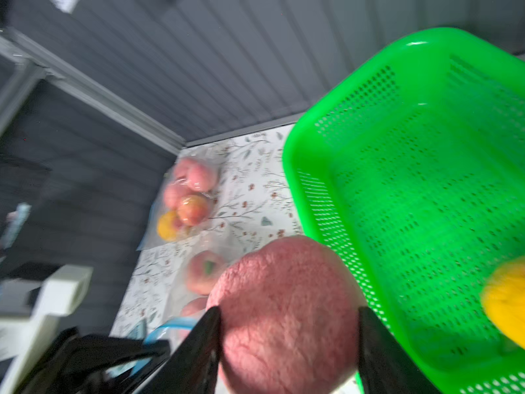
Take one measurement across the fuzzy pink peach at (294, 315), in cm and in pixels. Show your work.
Physical size ≈ 5.2 cm
Edge pixels: (221, 315), (358, 315)
Size in the image = 358 - 221 = 137 px
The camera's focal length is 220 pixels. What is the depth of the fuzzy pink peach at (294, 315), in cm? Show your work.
Distance from the camera = focal length × physical size / size in the image = 220 × 5.2 / 137 = 8.4 cm
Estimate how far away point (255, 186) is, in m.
0.50
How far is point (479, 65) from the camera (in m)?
0.24
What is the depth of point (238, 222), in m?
0.49
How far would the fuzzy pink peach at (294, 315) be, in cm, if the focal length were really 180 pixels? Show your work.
Distance from the camera = focal length × physical size / size in the image = 180 × 5.2 / 137 = 6.8 cm
